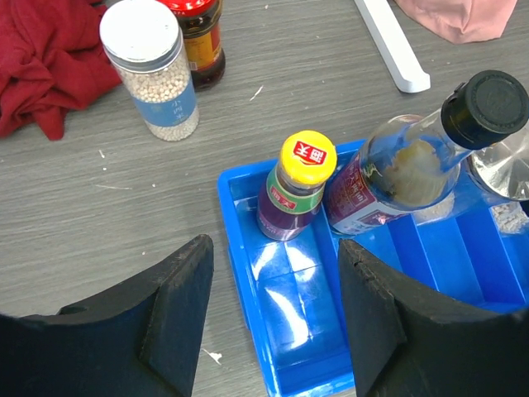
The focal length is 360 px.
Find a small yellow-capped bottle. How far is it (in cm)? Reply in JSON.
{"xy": [291, 193], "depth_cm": 23.2}
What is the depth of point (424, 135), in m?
0.195
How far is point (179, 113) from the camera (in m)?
0.344
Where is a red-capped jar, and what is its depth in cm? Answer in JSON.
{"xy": [198, 39], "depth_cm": 32.8}
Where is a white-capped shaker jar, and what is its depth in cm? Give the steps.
Position in the image: (140, 29)
Edge pixels: (122, 80), (186, 57)
Size in pixels = √((186 − 122)² + (80 − 57)²) = 68 px
Real size ≈ 5.3 cm
Depth = focal length × real size ÷ size in pixels = 360 × 5.3 ÷ 68 = 28.1 cm
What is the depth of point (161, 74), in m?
0.280
